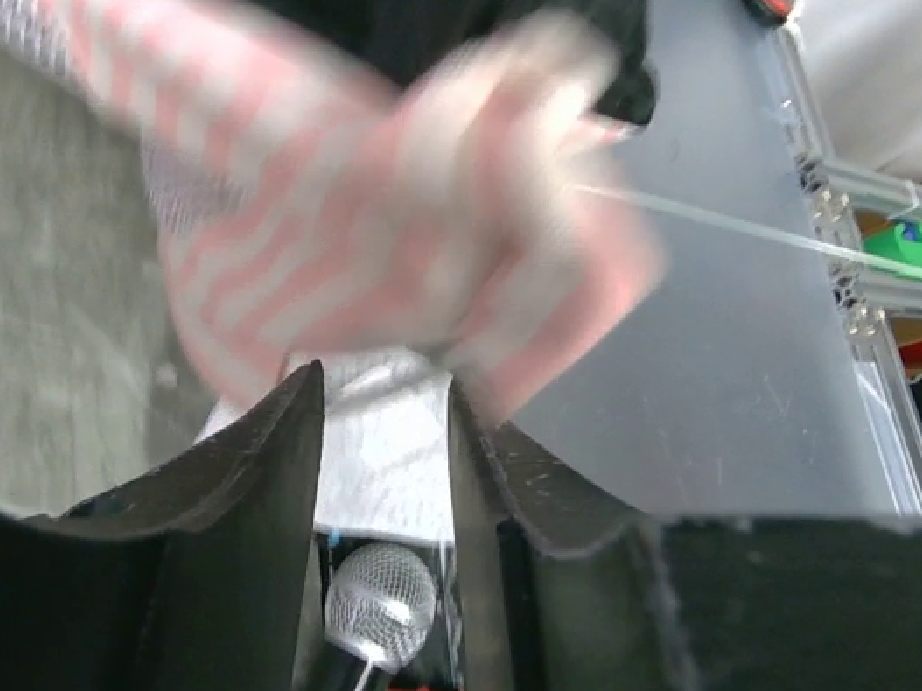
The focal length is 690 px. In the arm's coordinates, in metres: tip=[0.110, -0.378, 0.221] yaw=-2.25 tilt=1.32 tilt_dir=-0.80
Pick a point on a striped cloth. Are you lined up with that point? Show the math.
Striped cloth: pixel (382, 212)
Spot straight below the gripper: (209, 498)
Error right in the image ≈ -0.025 m (as if seen from straight overhead; perspective puts the point's pixel right of the landing spot)
Error up in the image ≈ 0.007 m
Image right, in the arm's axes = (cos(yaw), sin(yaw)) = (cos(-2.25), sin(-2.25)) = (-0.628, -0.778)
Image up, in the arm's axes = (-sin(yaw), cos(yaw)) = (0.778, -0.628)
Move = error right × image right + error up × image up = -0.025 × (-0.628, -0.778) + 0.007 × (0.778, -0.628) = (0.021, 0.015) m
Target = tip + move = (0.110, -0.378) + (0.021, 0.015) = (0.131, -0.363) m
Length of the move = √(0.021² + 0.015²) = 0.026 m
Lined up (within 0.02 m)? 0.026 ≥ 0.02, so no
